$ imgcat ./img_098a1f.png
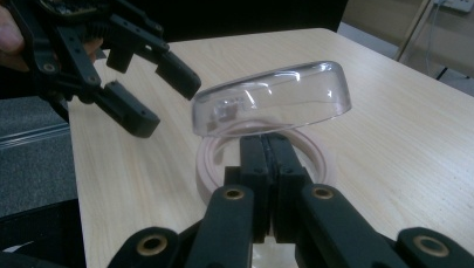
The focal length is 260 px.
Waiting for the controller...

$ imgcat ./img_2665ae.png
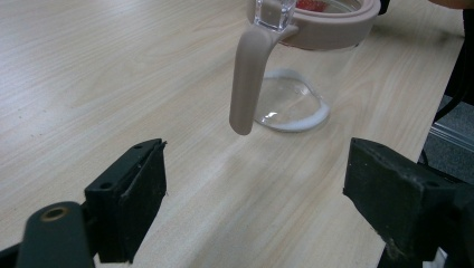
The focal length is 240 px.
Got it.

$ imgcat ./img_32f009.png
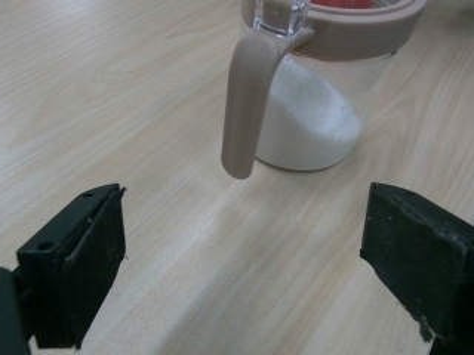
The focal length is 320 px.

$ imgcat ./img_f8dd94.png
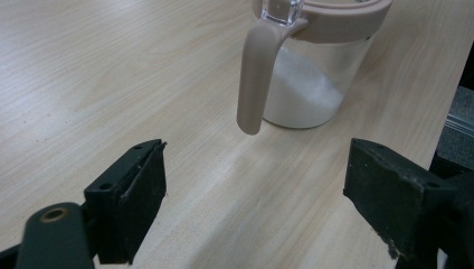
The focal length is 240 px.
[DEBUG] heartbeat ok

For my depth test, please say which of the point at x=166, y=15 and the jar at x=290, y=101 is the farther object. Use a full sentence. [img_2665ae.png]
Of the point at x=166, y=15 and the jar at x=290, y=101, the one with the larger depth is the point at x=166, y=15.
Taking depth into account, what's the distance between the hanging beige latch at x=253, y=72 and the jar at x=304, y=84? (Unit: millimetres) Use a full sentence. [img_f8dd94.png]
The hanging beige latch at x=253, y=72 and the jar at x=304, y=84 sit about 51mm from each other.
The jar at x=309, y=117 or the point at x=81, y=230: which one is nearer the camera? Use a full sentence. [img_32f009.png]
Of the two, the jar at x=309, y=117 and the point at x=81, y=230, the one nearest the camera is the point at x=81, y=230.
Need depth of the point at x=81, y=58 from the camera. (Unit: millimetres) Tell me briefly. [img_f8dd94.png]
The point at x=81, y=58 is at a depth of 242mm.
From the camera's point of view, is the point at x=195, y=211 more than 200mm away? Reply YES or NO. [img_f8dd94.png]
NO
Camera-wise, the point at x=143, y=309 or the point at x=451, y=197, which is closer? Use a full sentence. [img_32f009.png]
Between the point at x=451, y=197 and the point at x=143, y=309, the nearer to the camera turns out to be the point at x=143, y=309.
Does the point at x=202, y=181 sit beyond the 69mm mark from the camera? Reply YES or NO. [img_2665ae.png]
YES
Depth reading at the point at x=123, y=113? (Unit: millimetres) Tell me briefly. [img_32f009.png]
The camera is separated from the point at x=123, y=113 by 220mm.
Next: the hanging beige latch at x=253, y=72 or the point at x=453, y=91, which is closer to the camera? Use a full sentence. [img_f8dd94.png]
The nearer to the camera, of the hanging beige latch at x=253, y=72 and the point at x=453, y=91, is the hanging beige latch at x=253, y=72.
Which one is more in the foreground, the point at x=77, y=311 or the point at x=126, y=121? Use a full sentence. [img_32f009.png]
Out of the point at x=77, y=311 and the point at x=126, y=121, closest to the camera is the point at x=77, y=311.
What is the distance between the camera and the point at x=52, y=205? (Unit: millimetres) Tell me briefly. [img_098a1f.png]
The camera is separated from the point at x=52, y=205 by 418mm.
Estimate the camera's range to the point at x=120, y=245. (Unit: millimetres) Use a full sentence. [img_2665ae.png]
From the look of it, the point at x=120, y=245 is 66mm from the camera.
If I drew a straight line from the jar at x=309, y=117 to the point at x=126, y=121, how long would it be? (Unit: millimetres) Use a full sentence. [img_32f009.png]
The vector from the jar at x=309, y=117 to the point at x=126, y=121 has a length of 122mm.
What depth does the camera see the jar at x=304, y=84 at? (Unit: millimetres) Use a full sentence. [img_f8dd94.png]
The range from the camera to the jar at x=304, y=84 is 160mm.
